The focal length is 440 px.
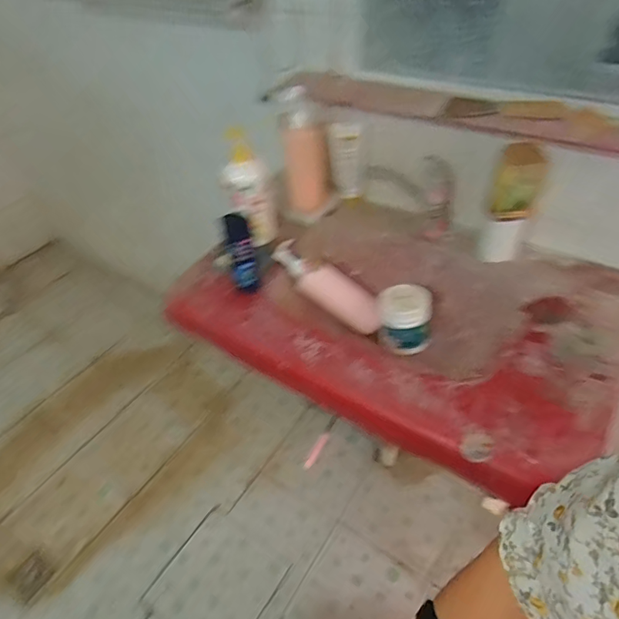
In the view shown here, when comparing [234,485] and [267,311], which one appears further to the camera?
[234,485]

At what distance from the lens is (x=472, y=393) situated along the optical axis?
670 mm

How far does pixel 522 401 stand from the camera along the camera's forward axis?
652 millimetres

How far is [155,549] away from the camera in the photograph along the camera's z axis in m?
1.28

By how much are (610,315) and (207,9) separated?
3.341ft

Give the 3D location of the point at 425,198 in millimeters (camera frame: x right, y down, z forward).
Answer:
(240, -229, 926)

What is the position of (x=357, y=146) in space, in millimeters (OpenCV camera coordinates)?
(101, -346, 946)

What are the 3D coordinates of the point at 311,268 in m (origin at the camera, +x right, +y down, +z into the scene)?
(0.003, -0.083, 0.896)

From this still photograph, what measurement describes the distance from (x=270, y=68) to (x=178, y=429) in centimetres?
118.3

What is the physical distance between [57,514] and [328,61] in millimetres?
1473

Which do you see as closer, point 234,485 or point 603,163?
point 603,163

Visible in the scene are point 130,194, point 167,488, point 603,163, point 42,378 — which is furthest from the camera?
point 42,378

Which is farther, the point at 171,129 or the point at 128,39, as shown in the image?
the point at 171,129

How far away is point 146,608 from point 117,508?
31.4 centimetres

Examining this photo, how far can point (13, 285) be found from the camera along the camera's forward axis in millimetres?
2018

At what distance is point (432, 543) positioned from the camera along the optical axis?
1242mm

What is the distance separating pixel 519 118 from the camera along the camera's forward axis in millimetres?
709

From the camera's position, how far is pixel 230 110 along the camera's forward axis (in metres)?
1.17

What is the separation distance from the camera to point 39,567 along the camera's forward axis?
122.2 cm

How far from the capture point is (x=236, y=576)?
1213mm

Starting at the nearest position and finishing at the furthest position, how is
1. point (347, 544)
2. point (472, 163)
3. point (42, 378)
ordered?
point (472, 163) < point (347, 544) < point (42, 378)

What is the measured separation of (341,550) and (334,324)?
74.0cm

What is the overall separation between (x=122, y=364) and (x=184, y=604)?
0.87m
